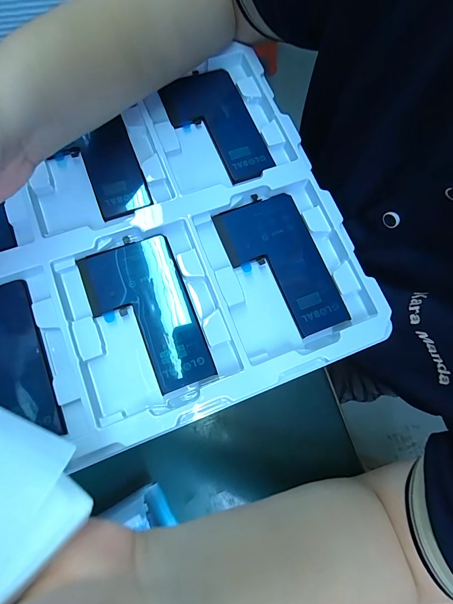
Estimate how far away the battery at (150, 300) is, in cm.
22.0
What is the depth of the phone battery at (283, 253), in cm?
23.4
